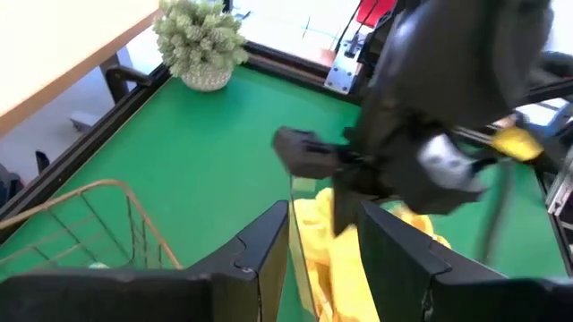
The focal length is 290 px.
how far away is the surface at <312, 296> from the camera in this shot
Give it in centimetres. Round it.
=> Roughly 31 centimetres
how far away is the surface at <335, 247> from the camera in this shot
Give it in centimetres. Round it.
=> Roughly 31 centimetres
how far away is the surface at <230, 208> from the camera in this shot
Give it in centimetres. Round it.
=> Roughly 40 centimetres
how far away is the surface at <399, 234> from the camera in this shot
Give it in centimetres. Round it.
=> Roughly 8 centimetres
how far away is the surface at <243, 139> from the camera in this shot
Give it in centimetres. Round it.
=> Roughly 48 centimetres
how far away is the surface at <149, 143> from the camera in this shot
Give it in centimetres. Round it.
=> Roughly 44 centimetres
